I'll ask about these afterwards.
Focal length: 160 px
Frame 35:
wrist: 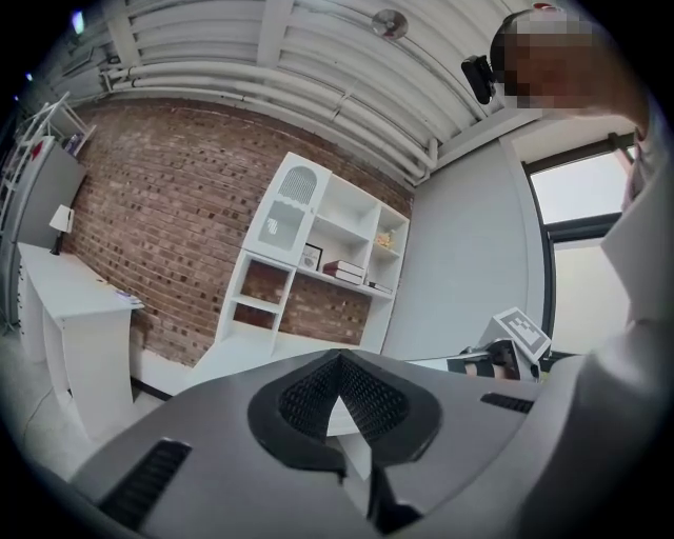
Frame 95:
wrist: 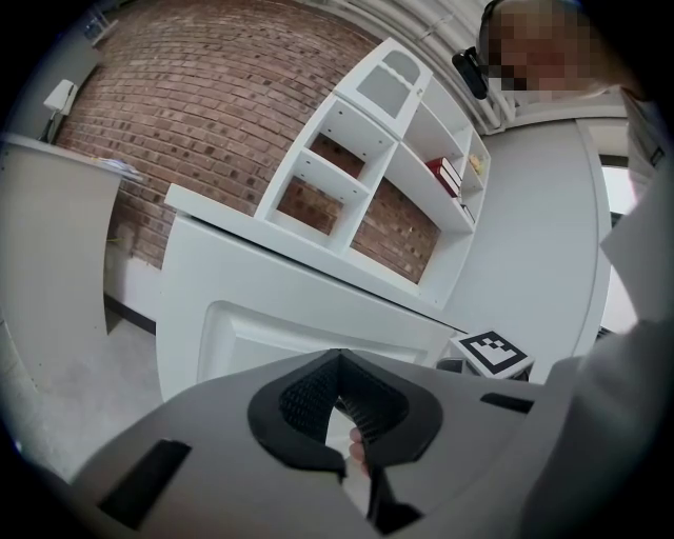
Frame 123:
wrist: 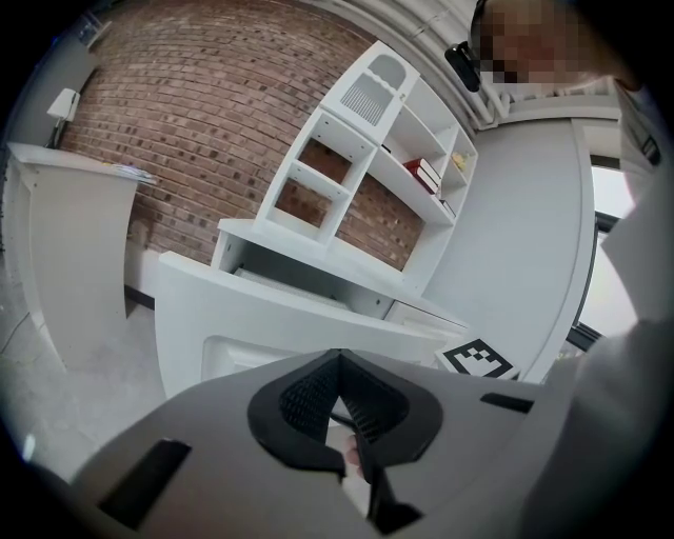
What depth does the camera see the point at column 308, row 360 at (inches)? 3.5
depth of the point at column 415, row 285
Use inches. 40.5
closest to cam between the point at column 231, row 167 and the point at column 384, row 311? point at column 384, row 311
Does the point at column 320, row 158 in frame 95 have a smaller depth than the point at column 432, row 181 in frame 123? yes
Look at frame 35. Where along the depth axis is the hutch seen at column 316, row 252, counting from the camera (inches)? 44.1
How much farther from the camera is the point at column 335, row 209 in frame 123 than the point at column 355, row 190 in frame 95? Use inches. 7.8
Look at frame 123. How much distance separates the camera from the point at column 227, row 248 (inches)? 9.9
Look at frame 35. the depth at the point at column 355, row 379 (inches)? 3.4
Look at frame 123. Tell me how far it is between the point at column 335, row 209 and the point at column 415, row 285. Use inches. 28.9
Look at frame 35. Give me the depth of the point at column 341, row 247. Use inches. 48.0
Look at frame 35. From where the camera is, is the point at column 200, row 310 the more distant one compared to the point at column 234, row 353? yes
